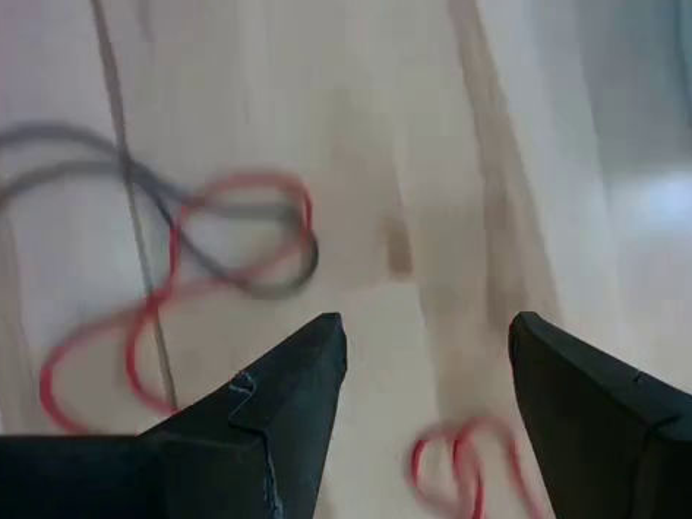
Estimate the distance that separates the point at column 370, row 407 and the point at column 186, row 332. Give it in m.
0.066 meters.
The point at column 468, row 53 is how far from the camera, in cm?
17.5 centimeters.
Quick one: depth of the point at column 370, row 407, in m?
0.165 meters.
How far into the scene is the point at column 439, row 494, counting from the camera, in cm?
17.0 centimeters.
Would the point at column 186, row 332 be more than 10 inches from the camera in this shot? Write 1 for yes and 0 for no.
0
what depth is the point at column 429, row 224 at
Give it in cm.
17.1 centimeters.
